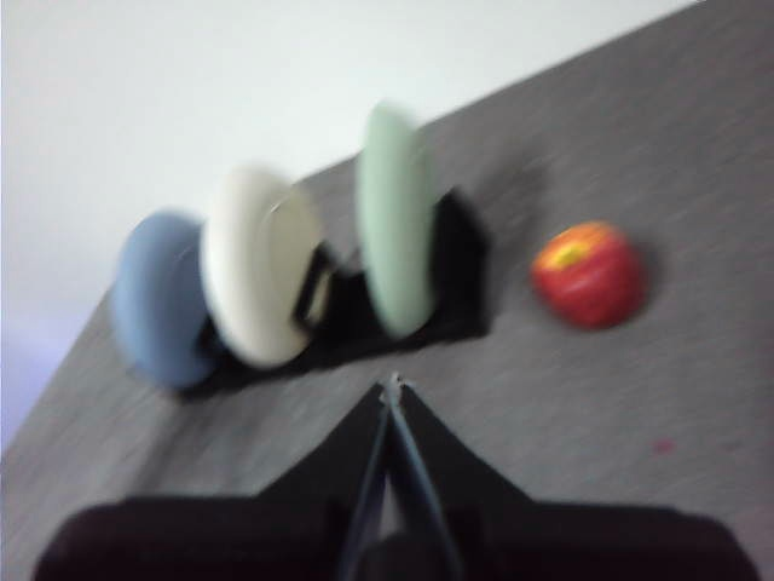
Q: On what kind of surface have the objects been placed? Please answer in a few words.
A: A flat grey surface
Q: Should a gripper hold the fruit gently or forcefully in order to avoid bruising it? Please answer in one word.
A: Gently
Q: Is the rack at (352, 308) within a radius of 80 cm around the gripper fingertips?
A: yes
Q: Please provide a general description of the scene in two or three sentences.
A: A black rack holds three upright dishes, coloured blue, cream and pale green, with a red and yellow apple to its right. The objects rest on a grey surface in front of a pale background. The dark jaws of a gripper are visible at the bottom of the slightly blurred image.
